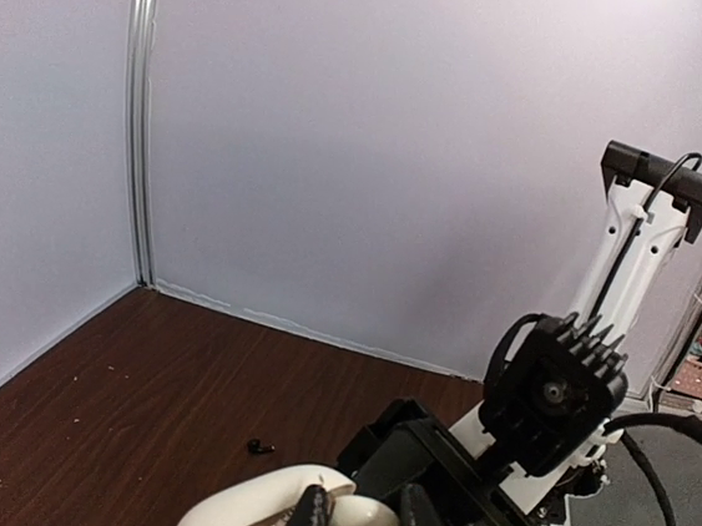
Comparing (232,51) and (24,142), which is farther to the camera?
(232,51)

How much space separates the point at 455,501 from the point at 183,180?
0.721 meters

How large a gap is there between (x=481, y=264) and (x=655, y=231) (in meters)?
0.381

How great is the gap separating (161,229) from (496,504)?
31.01 inches

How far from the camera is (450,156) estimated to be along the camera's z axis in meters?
0.574

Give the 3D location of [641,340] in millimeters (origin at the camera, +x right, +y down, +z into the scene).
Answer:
(486, 124, 579)

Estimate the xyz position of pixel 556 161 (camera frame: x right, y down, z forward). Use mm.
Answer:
(286, -145, 530)

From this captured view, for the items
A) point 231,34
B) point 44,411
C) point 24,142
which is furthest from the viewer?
point 231,34

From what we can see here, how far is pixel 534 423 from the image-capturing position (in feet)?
0.389

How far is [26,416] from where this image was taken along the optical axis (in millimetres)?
426

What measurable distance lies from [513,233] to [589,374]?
51.7 cm

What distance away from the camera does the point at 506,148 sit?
546 millimetres

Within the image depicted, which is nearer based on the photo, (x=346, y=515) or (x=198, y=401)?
(x=346, y=515)

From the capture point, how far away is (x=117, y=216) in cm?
71.7

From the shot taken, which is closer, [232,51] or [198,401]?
[198,401]

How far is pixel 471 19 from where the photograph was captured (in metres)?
0.495

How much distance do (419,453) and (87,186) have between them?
2.333 feet

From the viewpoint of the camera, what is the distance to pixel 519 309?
2.048 feet

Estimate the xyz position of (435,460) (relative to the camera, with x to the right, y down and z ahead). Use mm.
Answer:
(32, 74, 143)

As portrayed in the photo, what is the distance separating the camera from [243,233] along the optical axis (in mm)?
722

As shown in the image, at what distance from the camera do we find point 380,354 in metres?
0.692

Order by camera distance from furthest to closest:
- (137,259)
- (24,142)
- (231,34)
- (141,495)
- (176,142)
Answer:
(137,259), (176,142), (231,34), (24,142), (141,495)

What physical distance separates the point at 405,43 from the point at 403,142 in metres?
0.146
